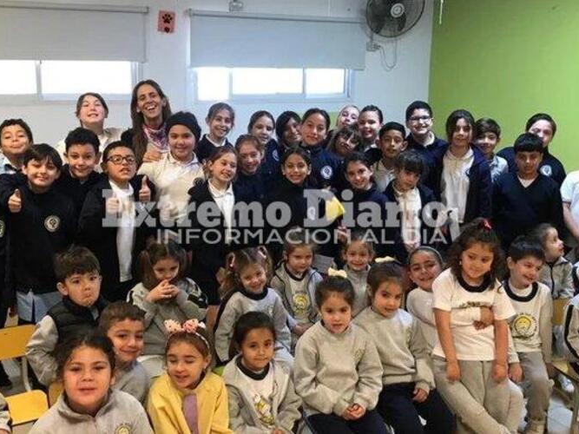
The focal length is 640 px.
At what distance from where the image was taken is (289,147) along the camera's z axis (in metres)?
3.80

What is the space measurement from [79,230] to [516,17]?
412 cm

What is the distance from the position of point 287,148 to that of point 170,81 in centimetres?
196

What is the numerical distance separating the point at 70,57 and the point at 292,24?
1928 millimetres

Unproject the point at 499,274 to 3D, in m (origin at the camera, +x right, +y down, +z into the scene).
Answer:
(0.91, 0.25, 2.79)

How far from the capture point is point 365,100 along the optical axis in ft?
20.1

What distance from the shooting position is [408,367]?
2583mm

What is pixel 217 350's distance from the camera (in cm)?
265

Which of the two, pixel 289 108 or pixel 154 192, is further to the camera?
pixel 289 108

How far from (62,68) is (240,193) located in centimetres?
253

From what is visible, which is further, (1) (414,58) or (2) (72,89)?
(1) (414,58)

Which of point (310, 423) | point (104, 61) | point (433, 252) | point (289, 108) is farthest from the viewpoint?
point (289, 108)

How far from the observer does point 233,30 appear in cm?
530

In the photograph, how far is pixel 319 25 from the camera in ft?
18.7

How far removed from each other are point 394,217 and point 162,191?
1.21m

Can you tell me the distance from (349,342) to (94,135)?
1.48 metres

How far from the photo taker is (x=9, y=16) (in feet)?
14.6

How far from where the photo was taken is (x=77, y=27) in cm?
470

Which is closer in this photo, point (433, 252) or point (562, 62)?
point (433, 252)

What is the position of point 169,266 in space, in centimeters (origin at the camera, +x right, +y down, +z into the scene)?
(-50, 21, 265)

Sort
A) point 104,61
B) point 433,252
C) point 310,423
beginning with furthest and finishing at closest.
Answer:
point 104,61 > point 433,252 > point 310,423

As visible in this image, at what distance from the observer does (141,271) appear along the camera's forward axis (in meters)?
2.76

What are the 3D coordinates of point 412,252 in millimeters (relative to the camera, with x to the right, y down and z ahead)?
(586, 167, 3062)
